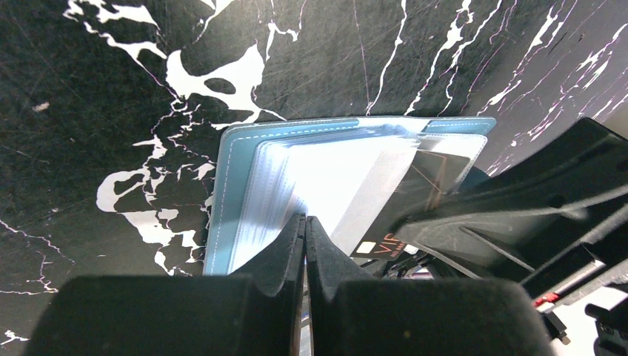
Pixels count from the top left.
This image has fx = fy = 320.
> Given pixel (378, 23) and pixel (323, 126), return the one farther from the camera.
Pixel (323, 126) lies farther out.
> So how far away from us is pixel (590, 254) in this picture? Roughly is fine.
I'd estimate 164 millimetres.
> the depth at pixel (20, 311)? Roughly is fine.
Pixel (20, 311) sits about 128 millimetres away.
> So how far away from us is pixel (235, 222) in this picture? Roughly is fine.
The depth is 143 millimetres.
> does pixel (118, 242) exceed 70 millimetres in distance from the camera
Yep
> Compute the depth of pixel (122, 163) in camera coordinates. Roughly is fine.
Around 97 millimetres.
